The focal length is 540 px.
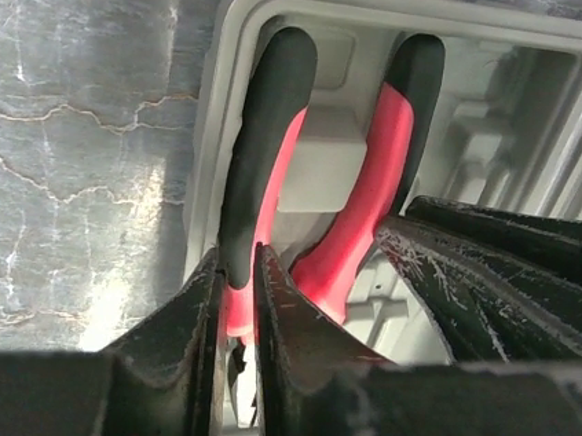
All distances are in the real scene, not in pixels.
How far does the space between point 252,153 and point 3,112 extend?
0.07 m

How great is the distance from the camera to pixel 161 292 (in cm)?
19.2

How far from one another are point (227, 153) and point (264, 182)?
0.01 m

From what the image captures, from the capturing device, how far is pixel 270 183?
147 millimetres

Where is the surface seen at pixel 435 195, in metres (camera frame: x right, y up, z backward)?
(0.053, 0.008, -0.204)

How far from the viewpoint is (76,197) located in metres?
0.16

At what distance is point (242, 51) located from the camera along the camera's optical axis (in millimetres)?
129

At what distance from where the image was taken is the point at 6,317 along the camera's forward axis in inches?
6.93

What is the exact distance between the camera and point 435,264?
155 mm

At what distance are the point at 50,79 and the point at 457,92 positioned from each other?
0.13 metres

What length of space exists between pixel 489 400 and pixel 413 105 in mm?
133

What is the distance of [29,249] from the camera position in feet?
0.54

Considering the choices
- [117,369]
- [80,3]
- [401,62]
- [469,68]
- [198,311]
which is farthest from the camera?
[469,68]

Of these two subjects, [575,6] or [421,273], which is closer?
[421,273]

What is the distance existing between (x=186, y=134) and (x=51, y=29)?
4.8 centimetres

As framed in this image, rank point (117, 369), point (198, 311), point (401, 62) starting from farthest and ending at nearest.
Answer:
point (401, 62) → point (198, 311) → point (117, 369)

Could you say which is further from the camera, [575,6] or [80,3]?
[575,6]

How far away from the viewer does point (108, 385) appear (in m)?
0.03

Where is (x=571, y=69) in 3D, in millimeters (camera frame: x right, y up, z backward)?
(89, 47, -176)

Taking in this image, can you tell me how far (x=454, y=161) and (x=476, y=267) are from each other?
6.4 centimetres

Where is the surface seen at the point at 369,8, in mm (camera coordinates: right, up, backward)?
(20, 53, -137)

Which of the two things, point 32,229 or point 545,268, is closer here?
point 545,268

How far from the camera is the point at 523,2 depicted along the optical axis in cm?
17.6
